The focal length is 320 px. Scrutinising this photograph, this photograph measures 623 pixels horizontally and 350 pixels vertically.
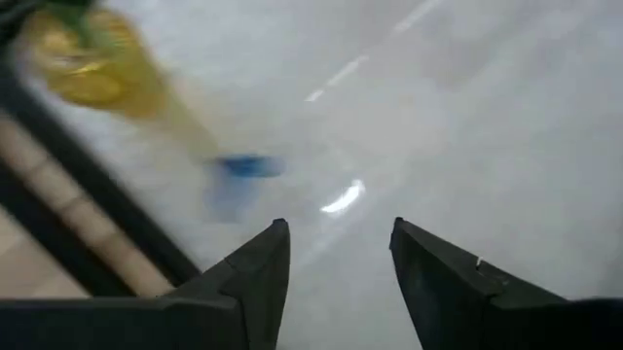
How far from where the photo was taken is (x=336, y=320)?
33.2 cm

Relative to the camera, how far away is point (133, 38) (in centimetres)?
25.2

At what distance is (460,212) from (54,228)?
15.92 inches

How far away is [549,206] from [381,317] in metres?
0.242

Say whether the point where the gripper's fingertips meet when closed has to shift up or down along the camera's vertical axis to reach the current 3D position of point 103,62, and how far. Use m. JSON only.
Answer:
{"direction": "up", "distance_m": 0.101}

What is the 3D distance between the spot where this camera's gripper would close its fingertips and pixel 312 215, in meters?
0.221

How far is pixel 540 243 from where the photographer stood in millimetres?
370

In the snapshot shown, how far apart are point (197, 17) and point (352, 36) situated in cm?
16.2

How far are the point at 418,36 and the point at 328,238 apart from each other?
0.246 m

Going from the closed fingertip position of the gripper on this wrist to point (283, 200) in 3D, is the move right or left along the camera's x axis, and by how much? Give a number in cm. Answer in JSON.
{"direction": "left", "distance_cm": 4.2}

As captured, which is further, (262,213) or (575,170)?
(575,170)

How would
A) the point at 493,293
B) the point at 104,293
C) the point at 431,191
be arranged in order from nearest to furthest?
1. the point at 493,293
2. the point at 104,293
3. the point at 431,191

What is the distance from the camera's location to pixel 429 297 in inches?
3.11

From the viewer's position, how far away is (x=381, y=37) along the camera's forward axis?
346mm

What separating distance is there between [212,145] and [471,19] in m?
0.326

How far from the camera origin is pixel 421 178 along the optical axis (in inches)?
13.75

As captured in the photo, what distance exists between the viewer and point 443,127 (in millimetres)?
355

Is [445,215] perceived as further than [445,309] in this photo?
Yes

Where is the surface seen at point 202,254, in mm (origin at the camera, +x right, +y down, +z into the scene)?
(-111, 76, 312)

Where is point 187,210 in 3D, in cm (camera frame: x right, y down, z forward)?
(-12.5, 3.2, 31.1)

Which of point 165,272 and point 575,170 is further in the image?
point 575,170

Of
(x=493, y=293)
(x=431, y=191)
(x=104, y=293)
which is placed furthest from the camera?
(x=431, y=191)

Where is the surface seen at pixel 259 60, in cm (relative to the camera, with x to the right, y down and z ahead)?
(-5.7, -12.1, 32.5)

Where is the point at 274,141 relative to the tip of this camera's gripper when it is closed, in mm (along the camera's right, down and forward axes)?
(-52, -57, 216)

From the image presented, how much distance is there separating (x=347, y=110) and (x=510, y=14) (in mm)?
236

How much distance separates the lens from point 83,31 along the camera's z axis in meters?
0.222

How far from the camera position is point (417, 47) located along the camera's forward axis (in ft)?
1.154
